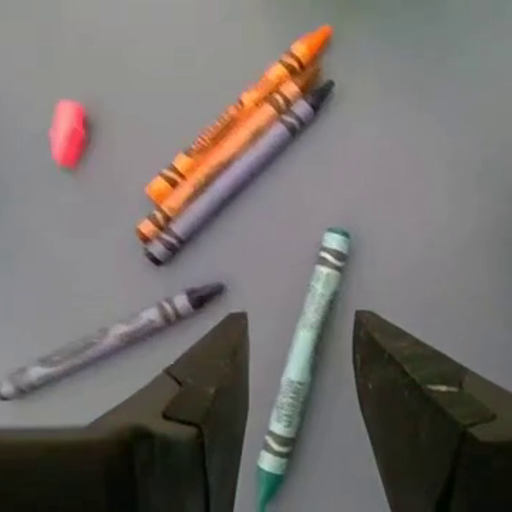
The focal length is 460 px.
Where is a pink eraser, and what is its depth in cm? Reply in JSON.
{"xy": [67, 128], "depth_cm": 18.1}
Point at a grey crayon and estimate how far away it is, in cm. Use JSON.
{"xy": [88, 349], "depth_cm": 16.9}
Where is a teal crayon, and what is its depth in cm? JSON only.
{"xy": [288, 410], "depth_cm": 14.7}
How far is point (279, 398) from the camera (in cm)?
15.0
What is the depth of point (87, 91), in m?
0.197
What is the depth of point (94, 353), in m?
0.168
